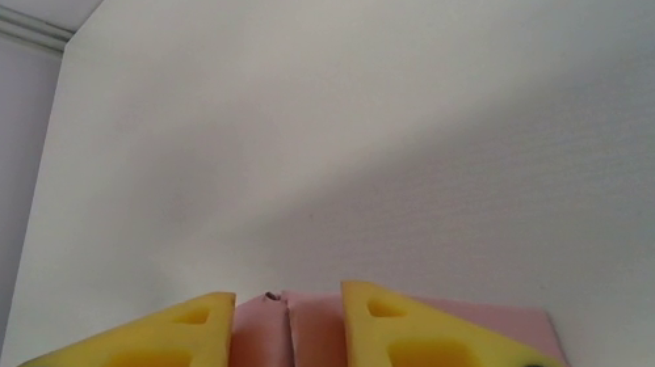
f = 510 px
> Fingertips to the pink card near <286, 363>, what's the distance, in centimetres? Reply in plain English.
From the fingertips, the distance to the pink card near <286, 363> comes to 1.7 centimeters.
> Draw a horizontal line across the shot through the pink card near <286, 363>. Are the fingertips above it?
Yes.
